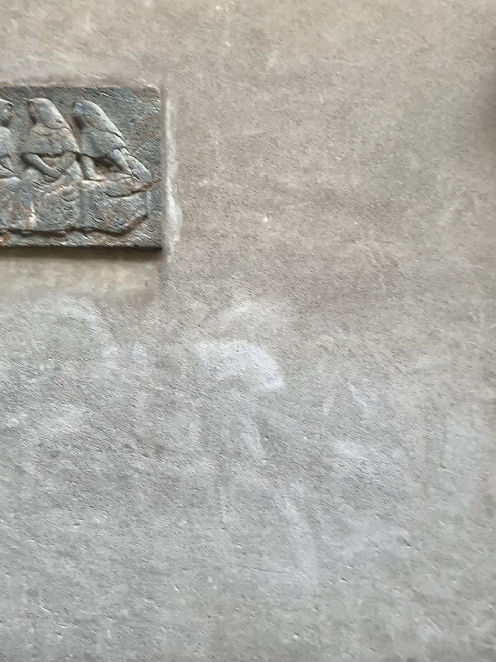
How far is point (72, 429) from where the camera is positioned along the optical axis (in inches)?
77.9

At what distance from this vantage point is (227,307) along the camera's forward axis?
2.03 m

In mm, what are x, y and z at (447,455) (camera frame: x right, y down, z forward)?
(736, 483, 2023)

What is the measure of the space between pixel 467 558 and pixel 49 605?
151 centimetres

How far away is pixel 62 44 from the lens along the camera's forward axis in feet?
6.68

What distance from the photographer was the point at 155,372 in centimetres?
200

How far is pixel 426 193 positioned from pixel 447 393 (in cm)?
75

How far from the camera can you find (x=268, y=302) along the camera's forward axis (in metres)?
2.03

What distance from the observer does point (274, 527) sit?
6.54 ft

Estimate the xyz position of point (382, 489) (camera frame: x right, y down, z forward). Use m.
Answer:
(0.50, 0.60, 2.02)

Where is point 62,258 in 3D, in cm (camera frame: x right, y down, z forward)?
(-67, -24, 199)

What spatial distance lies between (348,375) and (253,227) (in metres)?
0.65

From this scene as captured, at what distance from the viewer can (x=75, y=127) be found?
6.52ft

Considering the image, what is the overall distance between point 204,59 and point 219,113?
0.70ft

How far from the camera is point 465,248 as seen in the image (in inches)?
80.9

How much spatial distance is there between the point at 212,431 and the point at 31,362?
0.70 meters

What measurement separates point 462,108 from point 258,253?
0.96 meters

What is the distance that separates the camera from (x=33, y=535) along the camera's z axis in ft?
6.45
